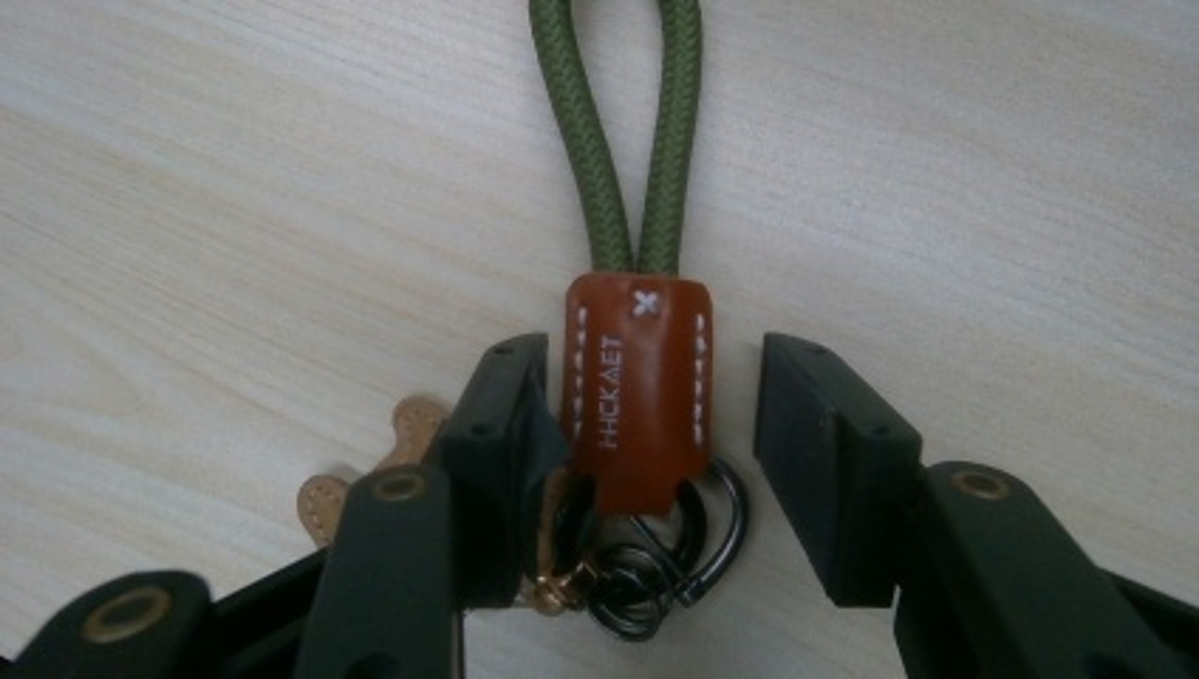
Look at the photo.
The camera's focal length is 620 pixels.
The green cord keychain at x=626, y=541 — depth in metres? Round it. Somewhere near 0.11 m.
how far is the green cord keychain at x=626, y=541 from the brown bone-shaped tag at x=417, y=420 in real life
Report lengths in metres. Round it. It's about 0.05 m.
